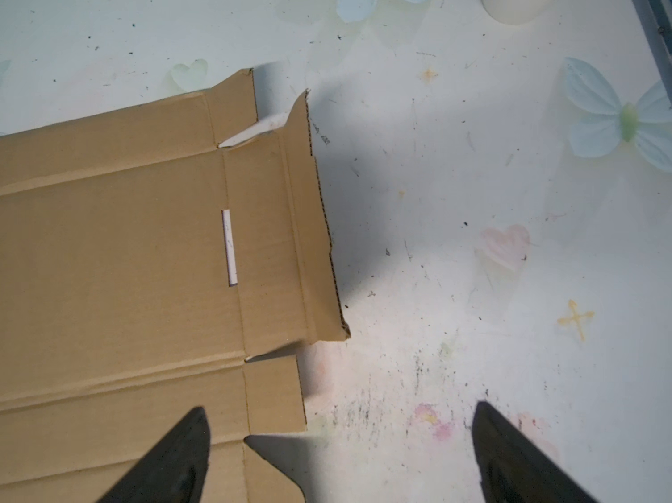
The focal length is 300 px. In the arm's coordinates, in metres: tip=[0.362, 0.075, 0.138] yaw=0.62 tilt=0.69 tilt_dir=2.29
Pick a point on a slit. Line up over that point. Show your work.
Slit: pixel (226, 214)
Where the gripper would land: (348, 360)
Gap right in the picture ≈ -0.101 m
Gap up in the picture ≈ 0.105 m
Picture right, in the arm's axes = (cos(yaw), sin(yaw)) = (cos(0.62), sin(0.62)) = (0.814, 0.581)
Picture up, in the arm's axes = (-sin(yaw), cos(yaw)) = (-0.581, 0.814)
Move = gap right × picture right + gap up × picture up = -0.101 × (0.814, 0.581) + 0.105 × (-0.581, 0.814) = (-0.143, 0.027) m
Target = tip + move = (0.362, 0.075) + (-0.143, 0.027) = (0.219, 0.102) m
Distance to move = √((-0.143)² + 0.027²) = 0.146 m
Already lined up (within 0.02 m)? 0.146 ≥ 0.02, so no
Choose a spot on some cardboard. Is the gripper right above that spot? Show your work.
Cardboard: pixel (77, 321)
Where the gripper would land: (348, 360)
Gap right in the picture ≈ -0.214 m
Gap up in the picture ≈ 0.024 m
Picture right, in the arm's axes = (cos(yaw), sin(yaw)) = (cos(0.62), sin(0.62)) = (0.814, 0.581)
Picture up, in the arm's axes = (-sin(yaw), cos(yaw)) = (-0.581, 0.814)
Move = gap right × picture right + gap up × picture up = -0.214 × (0.814, 0.581) + 0.024 × (-0.581, 0.814) = (-0.188, -0.105) m
Target = tip + move = (0.362, 0.075) + (-0.188, -0.105) = (0.174, -0.030) m
Distance to move = √((-0.188)² + (-0.105)²) = 0.215 m
Lined up (within 0.02 m)? 0.215 ≥ 0.02, so no
